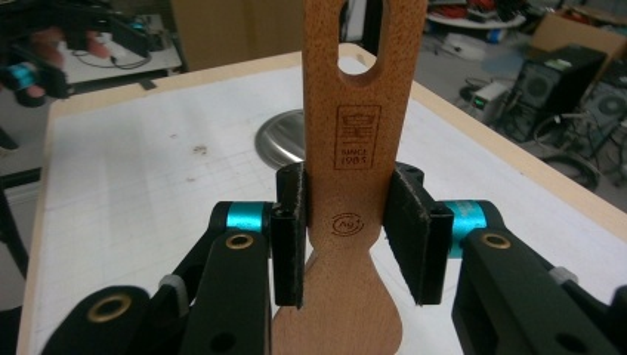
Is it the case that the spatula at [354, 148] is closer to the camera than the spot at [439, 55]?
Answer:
Yes
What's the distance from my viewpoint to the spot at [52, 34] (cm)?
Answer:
~28.8 cm
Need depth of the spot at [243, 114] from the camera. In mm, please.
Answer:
~471 mm
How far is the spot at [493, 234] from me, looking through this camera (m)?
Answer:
~0.071 m
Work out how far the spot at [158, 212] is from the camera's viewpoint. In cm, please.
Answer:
~33.1 cm
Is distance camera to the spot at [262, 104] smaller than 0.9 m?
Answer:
Yes
